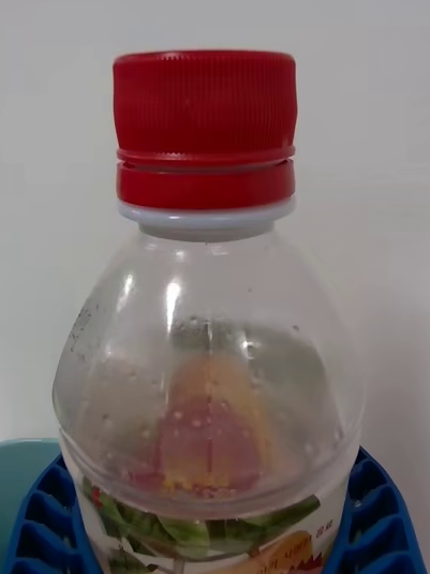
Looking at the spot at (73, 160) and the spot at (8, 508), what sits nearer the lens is the spot at (73, 160).
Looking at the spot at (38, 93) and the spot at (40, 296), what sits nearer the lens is the spot at (38, 93).
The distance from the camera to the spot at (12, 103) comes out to 11.0 inches.
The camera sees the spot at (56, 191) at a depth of 11.6 inches.
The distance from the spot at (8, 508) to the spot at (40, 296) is 6.9 inches.
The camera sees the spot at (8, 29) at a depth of 10.3 inches.
